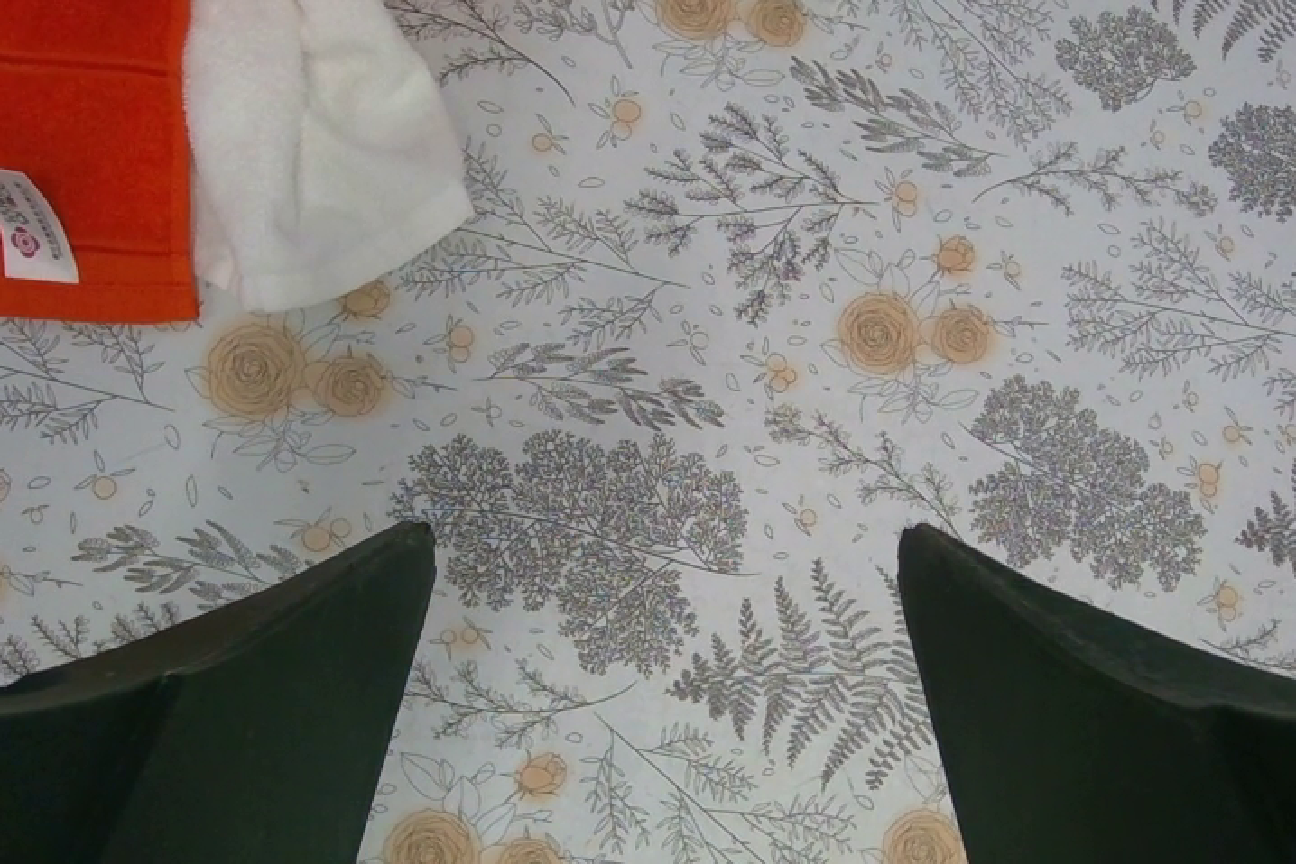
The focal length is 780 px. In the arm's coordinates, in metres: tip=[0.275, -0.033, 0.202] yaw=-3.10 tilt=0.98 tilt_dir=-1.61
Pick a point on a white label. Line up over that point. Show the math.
White label: at (40, 257)
Going straight down, the gripper lands at: (621, 529)
Offset right in the image: about -0.240 m
Offset up in the image: about 0.110 m
Image right, in the arm's axes = (cos(yaw), sin(yaw)) = (cos(-3.10), sin(-3.10)) = (-0.999, -0.042)
Image up, in the arm's axes = (-sin(yaw), cos(yaw)) = (0.042, -0.999)
Move = offset right * image right + offset up * image up = -0.240 * (-0.999, -0.042) + 0.110 * (0.042, -0.999) = (0.244, -0.100) m
Goal = tip + move = (0.275, -0.033) + (0.244, -0.100) = (0.519, -0.133) m
Length of the move = sqrt(0.244^2 + (-0.100)^2) = 0.264 m
Lined up already (within 0.02 m)? 0.264 >= 0.02, so no
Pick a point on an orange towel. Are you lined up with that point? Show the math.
Orange towel: at (46, 76)
Going straight down, the gripper lands at: (621, 529)
Offset right in the image: about -0.231 m
Offset up in the image: about 0.179 m
Image right, in the arm's axes = (cos(yaw), sin(yaw)) = (cos(-3.10), sin(-3.10)) = (-0.999, -0.042)
Image up, in the arm's axes = (-sin(yaw), cos(yaw)) = (0.042, -0.999)
Move = offset right * image right + offset up * image up = -0.231 * (-0.999, -0.042) + 0.179 * (0.042, -0.999) = (0.238, -0.169) m
Goal = tip + move = (0.275, -0.033) + (0.238, -0.169) = (0.513, -0.202) m
Length of the move = sqrt(0.238^2 + (-0.169)^2) = 0.292 m
Lined up (within 0.02 m)? 0.292 >= 0.02, so no
